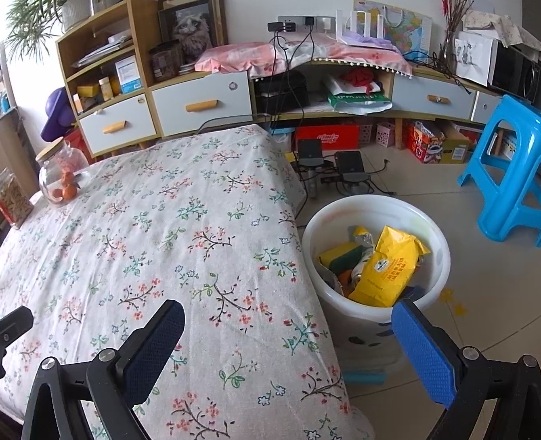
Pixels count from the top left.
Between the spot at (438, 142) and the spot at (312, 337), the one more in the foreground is the spot at (312, 337).
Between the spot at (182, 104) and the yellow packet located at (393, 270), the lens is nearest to the yellow packet located at (393, 270).
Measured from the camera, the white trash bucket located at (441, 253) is 25.1 centimeters away.
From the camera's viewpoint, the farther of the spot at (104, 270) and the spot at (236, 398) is the spot at (104, 270).
